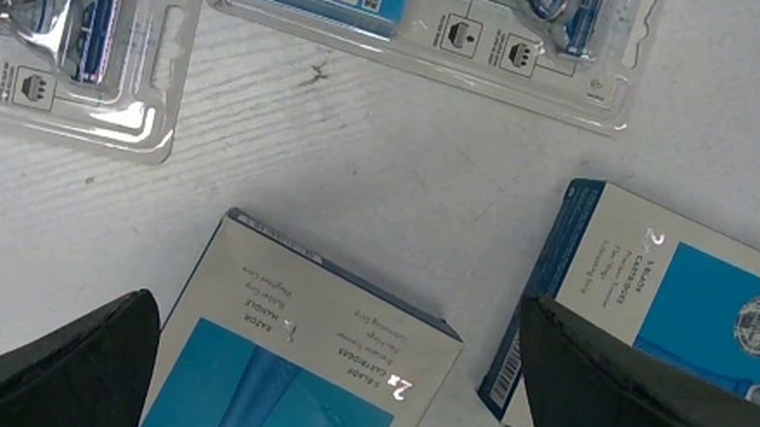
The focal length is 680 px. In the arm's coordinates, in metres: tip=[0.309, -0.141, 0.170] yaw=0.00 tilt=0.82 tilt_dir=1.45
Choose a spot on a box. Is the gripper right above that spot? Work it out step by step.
Box: at (295, 382)
Going straight down, the gripper lands at: (312, 239)
Error right in the image: about -0.008 m
Error up in the image: about -0.055 m
Image right, in the arm's axes = (cos(yaw), sin(yaw)) = (cos(0.00), sin(0.00)) = (1.000, 0.000)
Image up, in the arm's axes = (-sin(yaw), cos(yaw)) = (0.000, 1.000)
Move = error right * image right + error up * image up = -0.008 * (1.000, 0.000) + (-0.055) * (0.000, 1.000) = (-0.008, -0.055) m
Target = tip + move = (0.309, -0.141) + (-0.008, -0.055) = (0.301, -0.196) m
Distance to move = sqrt((-0.008)^2 + (-0.055)^2) = 0.056 m
Lined up (within 0.02 m)? 0.056 >= 0.02, so no
